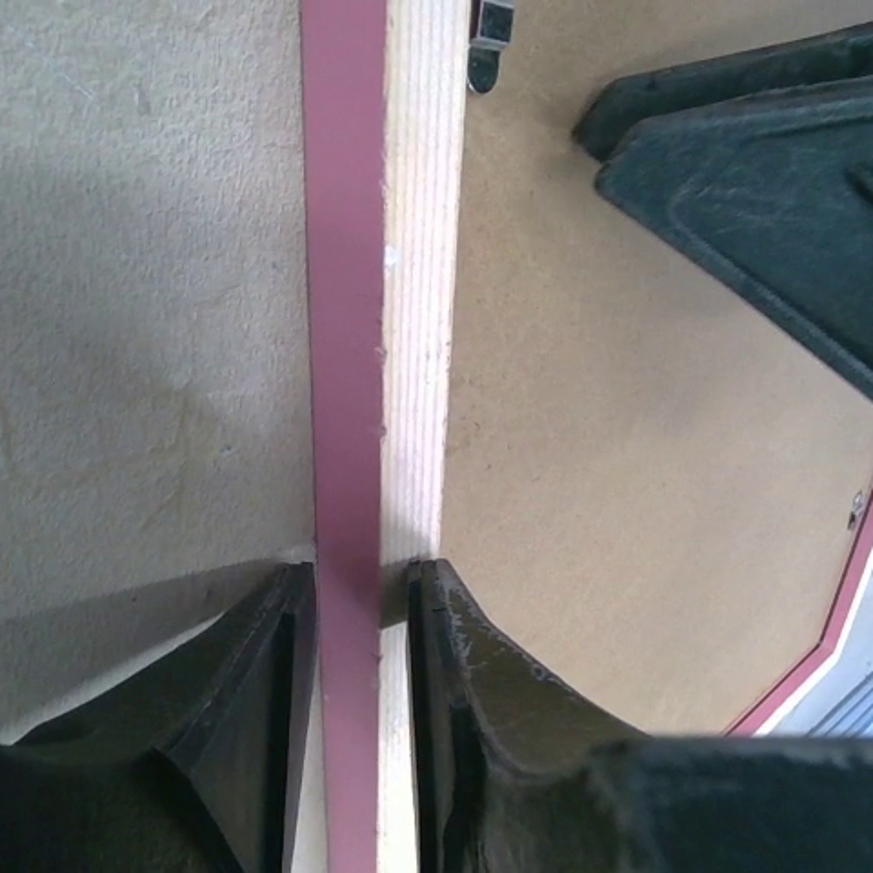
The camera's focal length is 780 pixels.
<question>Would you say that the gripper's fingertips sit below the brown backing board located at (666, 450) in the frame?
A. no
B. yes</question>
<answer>B</answer>
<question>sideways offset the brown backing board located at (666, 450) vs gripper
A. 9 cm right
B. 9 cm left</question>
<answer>A</answer>
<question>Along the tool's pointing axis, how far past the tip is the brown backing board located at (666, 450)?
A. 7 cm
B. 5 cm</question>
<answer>A</answer>
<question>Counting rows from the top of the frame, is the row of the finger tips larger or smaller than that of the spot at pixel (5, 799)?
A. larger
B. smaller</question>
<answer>B</answer>
